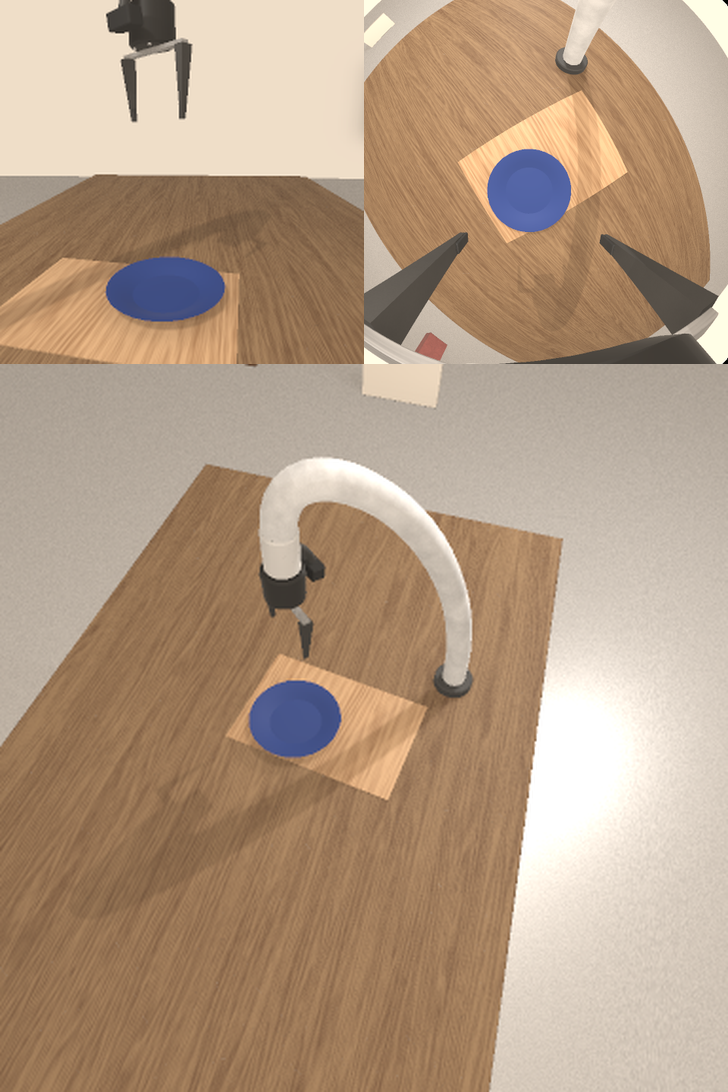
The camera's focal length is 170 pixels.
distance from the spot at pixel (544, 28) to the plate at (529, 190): 50.6 cm
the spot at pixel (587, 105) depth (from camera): 40.6 cm
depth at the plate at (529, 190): 40.9 cm
